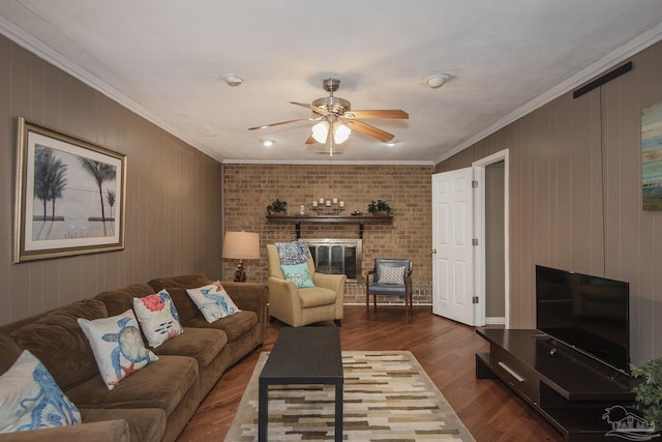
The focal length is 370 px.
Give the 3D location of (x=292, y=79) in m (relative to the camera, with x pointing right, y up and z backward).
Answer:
(-0.30, 1.08, -2.80)

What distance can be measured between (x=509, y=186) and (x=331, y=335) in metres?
2.46

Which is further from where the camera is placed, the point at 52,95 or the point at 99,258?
the point at 99,258

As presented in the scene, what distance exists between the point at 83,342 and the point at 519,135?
3.96 m

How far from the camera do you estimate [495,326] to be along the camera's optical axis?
4867 millimetres

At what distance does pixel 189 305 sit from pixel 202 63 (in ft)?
7.01

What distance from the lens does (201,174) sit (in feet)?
17.0

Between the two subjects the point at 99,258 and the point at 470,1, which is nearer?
the point at 470,1

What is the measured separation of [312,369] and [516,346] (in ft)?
5.31

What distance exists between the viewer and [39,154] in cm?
227

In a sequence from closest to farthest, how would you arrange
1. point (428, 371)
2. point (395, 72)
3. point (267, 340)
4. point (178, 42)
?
point (178, 42) < point (395, 72) < point (428, 371) < point (267, 340)

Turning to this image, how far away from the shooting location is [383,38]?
7.20 feet

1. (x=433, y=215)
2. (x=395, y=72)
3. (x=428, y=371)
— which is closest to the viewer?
(x=395, y=72)

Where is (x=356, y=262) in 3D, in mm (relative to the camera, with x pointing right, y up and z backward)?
(431, -704, -6250)

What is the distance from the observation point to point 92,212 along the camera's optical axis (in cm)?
278

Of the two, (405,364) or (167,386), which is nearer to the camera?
(167,386)

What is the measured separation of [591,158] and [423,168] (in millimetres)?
3747

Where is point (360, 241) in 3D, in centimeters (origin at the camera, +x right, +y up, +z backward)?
(50, -35, -621)

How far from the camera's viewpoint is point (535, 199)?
3.41 metres

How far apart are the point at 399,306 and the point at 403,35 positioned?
15.4 ft

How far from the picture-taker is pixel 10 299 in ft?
6.84

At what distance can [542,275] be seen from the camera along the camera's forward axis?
2936mm

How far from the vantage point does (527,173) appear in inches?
139
